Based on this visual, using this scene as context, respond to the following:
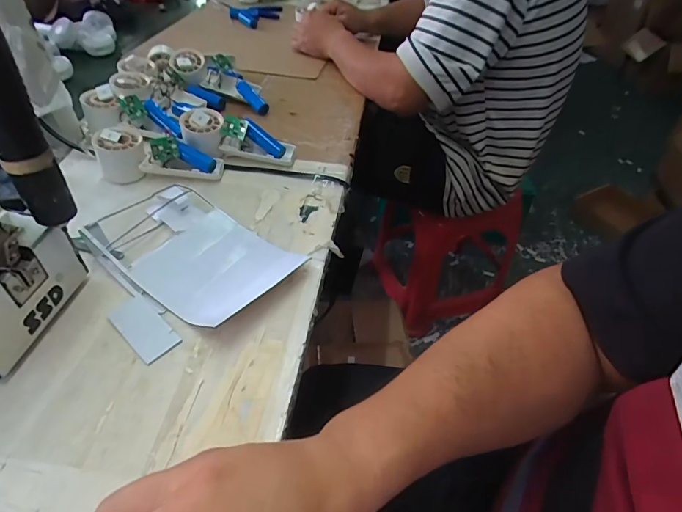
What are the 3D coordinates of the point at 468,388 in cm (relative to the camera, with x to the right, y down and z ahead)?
(8.2, 8.4, 26.7)

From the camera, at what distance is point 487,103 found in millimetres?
766

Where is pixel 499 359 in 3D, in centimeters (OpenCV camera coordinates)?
(10.8, 7.0, 28.5)

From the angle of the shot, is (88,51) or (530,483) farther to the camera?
(88,51)

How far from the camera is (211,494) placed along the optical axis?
0.624 ft

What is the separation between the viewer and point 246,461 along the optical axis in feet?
0.69

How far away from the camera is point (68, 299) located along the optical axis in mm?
410

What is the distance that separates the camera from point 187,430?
13.06 inches

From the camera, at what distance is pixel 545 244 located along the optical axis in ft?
4.94

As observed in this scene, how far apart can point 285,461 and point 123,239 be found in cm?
35.8

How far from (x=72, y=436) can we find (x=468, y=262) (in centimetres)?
132.8

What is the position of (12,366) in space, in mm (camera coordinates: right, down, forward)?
(-276, 93, 351)

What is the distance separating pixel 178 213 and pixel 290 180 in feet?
0.49

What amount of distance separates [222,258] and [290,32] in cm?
71.5

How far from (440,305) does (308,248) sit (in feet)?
2.52

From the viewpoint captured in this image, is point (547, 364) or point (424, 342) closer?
point (547, 364)

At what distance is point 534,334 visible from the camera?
0.29m

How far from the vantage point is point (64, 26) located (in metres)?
0.88

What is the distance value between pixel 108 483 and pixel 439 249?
86.1 cm

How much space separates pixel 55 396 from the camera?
0.35 m

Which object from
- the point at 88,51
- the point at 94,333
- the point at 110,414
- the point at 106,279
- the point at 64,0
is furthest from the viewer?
the point at 64,0

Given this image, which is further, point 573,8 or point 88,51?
point 88,51

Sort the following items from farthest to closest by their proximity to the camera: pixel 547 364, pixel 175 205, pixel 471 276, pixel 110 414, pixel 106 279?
pixel 471 276
pixel 175 205
pixel 106 279
pixel 110 414
pixel 547 364
